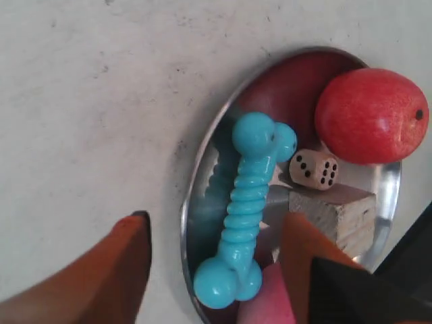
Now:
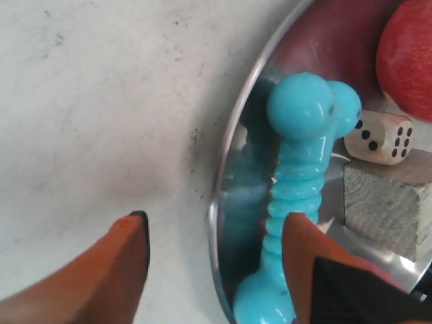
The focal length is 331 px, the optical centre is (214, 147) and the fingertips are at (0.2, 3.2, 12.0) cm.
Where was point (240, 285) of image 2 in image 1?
[201, 265]
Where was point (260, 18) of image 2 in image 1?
[233, 75]
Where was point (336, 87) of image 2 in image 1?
[280, 125]
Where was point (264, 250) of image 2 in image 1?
[221, 239]
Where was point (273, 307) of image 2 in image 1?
[223, 280]
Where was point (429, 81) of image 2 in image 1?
[345, 130]
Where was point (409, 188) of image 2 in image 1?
[331, 206]
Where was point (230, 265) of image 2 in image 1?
[195, 250]
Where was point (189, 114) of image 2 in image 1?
[178, 130]
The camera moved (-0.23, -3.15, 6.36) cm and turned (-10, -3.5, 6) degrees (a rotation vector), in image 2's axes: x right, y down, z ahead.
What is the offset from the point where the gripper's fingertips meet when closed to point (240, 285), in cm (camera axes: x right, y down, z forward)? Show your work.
In image 1: (201, 265)
Lens distortion: small
Without the rotation = (201, 265) rotated by (10, 3.5, -6) degrees = (230, 203)
Parallax in y = 203 - 285 = -82 px
Pixels from centre = 203 - 147 = 56 px
Depth = (focal length * move down - pixels from centre * move ahead) / parallax = (331 * (-3.15) - 56 * 6.36) / (-82) = (-1042.65 - 356.16) / (-82) = -1398.81 / (-82) = 17.1 cm
Right of the camera = (x - centre x) * depth / focal length = (240 - 214) * 17.1 / 331 = 1.3 cm
Down from the camera = (y - centre y) * depth / focal length = (285 - 147) * 17.1 / 331 = 7.1 cm
Offset = (right, down, depth) - fingertips = (1.3, 7.1, 17.1) - (0.2, 3.2, 12.0) = (1.1, 3.9, 5.1) cm
Between the fingers? no
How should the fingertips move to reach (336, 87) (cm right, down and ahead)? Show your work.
In image 1: (280, 125)
Lens distortion: small
Without the rotation = (280, 125) rotated by (10, 3.5, -6) degrees = (298, 57)
Parallax in x = 298 - 336 = -38 px
Pixels from centre = 298 - 214 = 84 px
Depth = (focal length * move right - pixels from centre * move ahead) / parallax = (331 * (-0.23) - 84 * 6.36) / (-38) = (-76.13 - 534.24) / (-38) = -610.37 / (-38) = 16.1 cm
Right of the camera = (x - centre x) * depth / focal length = (336 - 214) * 16.1 / 331 = 5.9 cm
Down from the camera = (y - centre y) * depth / focal length = (87 - 147) * 16.1 / 331 = -2.9 cm
Offset = (right, down, depth) - fingertips = (5.9, -2.9, 16.1) - (0.2, 3.2, 12.0) = (5.7, -6.1, 4.1) cm
Between the fingers? no
